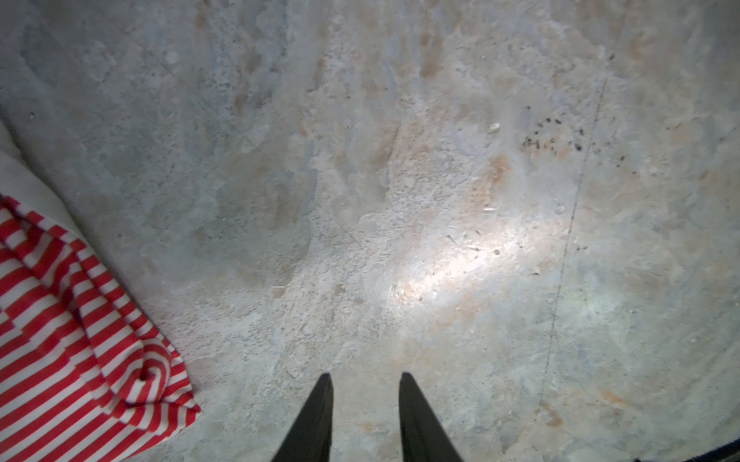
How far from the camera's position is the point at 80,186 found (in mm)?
126

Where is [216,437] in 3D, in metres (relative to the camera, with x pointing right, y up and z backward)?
(-0.102, -0.129, -0.177)

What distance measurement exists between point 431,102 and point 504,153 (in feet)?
0.149

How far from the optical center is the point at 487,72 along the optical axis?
4.81 inches

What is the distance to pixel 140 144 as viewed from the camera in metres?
0.122

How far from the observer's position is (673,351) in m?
0.178

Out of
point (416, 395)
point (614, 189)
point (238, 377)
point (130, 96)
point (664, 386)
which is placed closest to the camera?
point (416, 395)

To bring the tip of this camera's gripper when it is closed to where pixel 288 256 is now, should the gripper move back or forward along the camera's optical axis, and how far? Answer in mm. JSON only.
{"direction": "forward", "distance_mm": 48}

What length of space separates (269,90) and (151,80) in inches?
2.01

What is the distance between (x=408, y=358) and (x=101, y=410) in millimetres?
174

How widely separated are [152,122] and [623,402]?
0.337 m

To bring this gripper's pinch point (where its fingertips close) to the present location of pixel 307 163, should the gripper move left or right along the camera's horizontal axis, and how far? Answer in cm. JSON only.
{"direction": "left", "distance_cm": 2.8}

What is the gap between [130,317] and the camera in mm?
141

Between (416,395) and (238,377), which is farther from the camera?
(238,377)

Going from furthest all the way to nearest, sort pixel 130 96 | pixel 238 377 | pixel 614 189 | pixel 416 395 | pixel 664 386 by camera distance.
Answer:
pixel 664 386 → pixel 238 377 → pixel 614 189 → pixel 130 96 → pixel 416 395

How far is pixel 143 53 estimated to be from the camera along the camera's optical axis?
0.112m

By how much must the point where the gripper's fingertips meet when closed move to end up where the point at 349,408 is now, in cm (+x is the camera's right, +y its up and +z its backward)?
(-1.0, -5.8, -8.2)

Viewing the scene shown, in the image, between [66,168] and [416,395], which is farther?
[66,168]

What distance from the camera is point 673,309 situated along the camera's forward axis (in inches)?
6.61

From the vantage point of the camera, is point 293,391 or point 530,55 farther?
point 293,391

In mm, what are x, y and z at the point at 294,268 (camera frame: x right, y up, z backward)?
(-39, -17, -145)

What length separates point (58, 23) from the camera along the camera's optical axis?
108mm

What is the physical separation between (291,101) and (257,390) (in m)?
0.162

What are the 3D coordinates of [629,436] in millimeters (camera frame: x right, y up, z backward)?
(205, -144, -200)

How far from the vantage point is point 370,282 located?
0.150 meters

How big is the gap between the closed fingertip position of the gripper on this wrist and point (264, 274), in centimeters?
8.1

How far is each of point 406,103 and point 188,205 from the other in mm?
118
